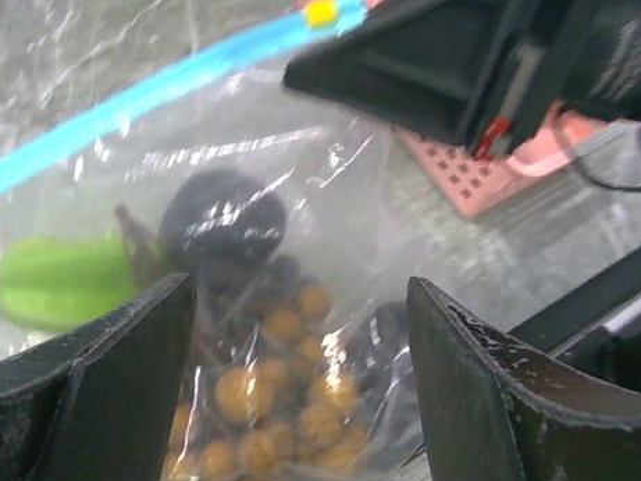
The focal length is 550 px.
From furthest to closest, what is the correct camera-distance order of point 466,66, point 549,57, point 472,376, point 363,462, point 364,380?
point 364,380 > point 363,462 > point 466,66 > point 549,57 > point 472,376

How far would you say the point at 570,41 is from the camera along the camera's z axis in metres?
0.188

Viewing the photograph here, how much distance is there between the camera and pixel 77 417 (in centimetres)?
8.0

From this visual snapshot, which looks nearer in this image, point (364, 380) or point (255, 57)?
point (255, 57)

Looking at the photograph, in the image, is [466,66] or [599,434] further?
[466,66]

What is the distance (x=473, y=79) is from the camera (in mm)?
214

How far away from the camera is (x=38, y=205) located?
35.0 centimetres

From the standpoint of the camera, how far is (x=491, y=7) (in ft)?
0.653

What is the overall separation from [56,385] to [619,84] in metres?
0.216

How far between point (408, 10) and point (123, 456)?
178 mm

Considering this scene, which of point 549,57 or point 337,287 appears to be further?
point 337,287

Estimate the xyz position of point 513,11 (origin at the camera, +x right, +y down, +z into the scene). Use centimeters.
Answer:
(6.9, -8.2, 19.2)

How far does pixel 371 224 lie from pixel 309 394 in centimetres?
14.4

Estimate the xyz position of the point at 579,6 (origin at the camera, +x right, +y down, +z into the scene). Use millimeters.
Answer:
(87, -79, 180)

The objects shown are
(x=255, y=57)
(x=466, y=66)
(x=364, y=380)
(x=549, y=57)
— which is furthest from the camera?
(x=364, y=380)

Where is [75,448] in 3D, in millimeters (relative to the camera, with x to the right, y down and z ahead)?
(-36, 30, 80)

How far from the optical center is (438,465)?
0.111 m

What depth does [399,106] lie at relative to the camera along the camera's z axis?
23.1 centimetres

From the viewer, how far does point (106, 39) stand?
0.434 metres

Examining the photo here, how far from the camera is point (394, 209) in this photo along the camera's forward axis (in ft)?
1.425

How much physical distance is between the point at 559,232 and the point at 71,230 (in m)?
0.391

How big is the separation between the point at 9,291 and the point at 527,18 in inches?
11.79

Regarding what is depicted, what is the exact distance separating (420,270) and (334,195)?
0.287 ft
